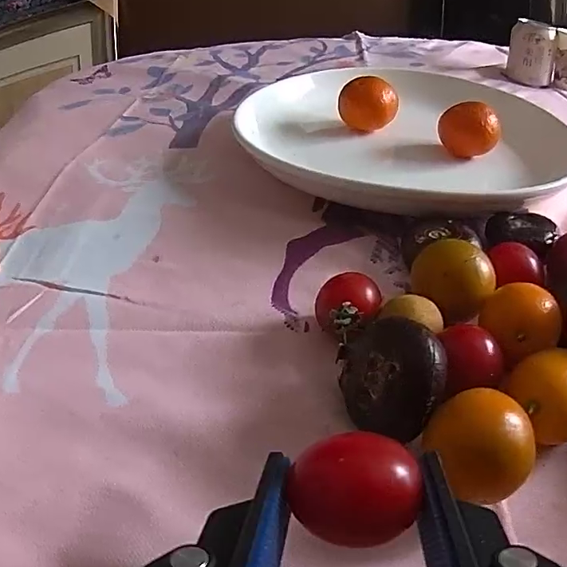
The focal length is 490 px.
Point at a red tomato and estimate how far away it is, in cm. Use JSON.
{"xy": [356, 486], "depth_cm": 10.2}
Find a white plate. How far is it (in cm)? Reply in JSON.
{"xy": [395, 169], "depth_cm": 32.2}
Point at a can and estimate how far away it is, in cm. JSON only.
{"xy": [533, 43], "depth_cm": 52.2}
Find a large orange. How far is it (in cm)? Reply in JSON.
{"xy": [479, 432], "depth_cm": 14.1}
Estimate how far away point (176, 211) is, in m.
0.278
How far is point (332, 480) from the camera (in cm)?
10.3
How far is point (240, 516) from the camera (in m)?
0.091
